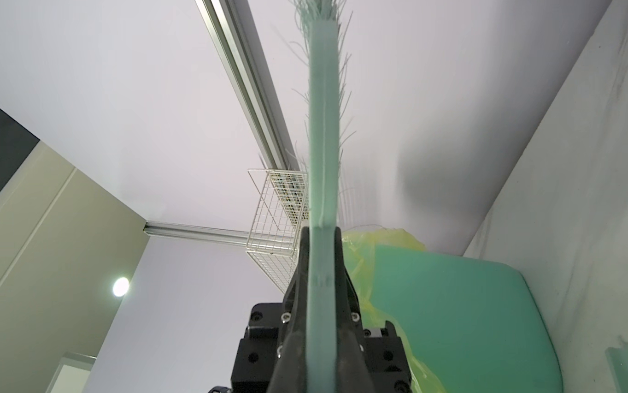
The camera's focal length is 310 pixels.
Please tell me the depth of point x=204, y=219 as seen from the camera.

Approx. 35.5 in

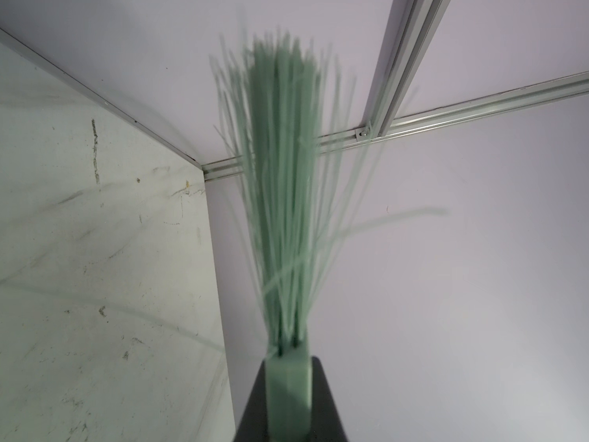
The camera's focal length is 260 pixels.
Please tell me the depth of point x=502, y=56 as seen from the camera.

Approx. 17.1 in

